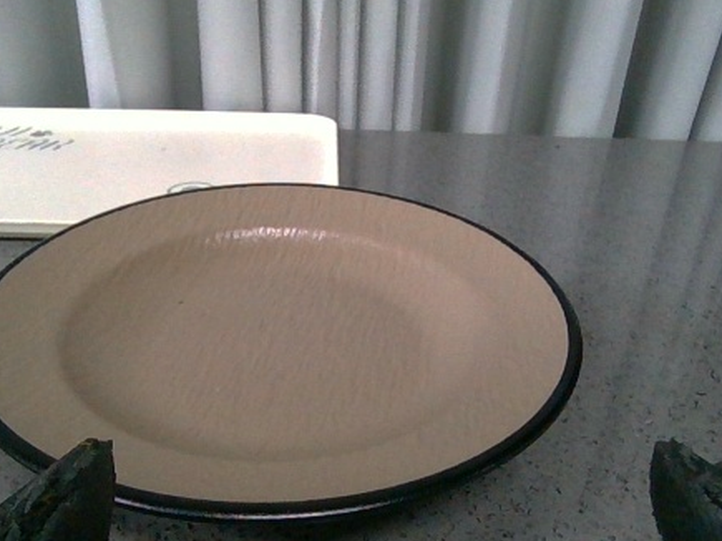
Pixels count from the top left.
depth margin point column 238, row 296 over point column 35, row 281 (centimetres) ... 4.4
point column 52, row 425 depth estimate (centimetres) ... 18.4
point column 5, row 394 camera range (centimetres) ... 19.1
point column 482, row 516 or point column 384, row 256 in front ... point column 482, row 516
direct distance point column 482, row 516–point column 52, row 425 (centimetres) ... 13.9
